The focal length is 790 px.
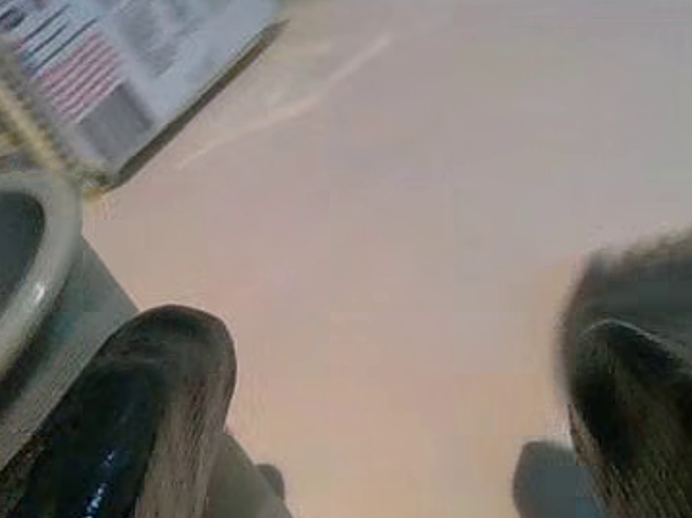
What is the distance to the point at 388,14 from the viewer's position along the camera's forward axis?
339mm

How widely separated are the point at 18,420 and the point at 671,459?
70 millimetres

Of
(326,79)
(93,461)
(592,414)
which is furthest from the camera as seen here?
(326,79)

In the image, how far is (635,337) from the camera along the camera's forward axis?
0.305ft

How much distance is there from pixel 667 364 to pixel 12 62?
0.266 meters

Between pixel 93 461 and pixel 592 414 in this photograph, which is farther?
pixel 592 414

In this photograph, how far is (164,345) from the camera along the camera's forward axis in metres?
0.088

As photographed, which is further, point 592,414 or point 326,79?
point 326,79

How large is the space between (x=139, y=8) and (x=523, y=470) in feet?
0.828

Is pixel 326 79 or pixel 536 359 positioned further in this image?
pixel 326 79

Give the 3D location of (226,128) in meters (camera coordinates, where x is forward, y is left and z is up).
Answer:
(0.320, 0.048, 0.053)

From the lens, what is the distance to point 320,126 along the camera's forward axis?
0.942 ft

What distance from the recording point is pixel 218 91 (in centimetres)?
35.4

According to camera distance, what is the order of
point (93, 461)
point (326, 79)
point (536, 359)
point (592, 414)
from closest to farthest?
point (93, 461)
point (592, 414)
point (536, 359)
point (326, 79)

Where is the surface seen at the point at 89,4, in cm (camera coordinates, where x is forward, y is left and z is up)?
(30.1, 9.7, 9.7)

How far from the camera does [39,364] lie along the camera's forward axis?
0.093 m

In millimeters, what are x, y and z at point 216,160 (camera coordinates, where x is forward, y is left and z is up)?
(301, 49, 37)

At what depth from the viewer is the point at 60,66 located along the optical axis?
29.5 cm

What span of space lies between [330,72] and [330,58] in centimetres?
1.3

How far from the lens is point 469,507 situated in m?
0.135

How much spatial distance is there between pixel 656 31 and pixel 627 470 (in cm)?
18.9

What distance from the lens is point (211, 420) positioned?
0.096 meters

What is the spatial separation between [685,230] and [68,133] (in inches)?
8.89
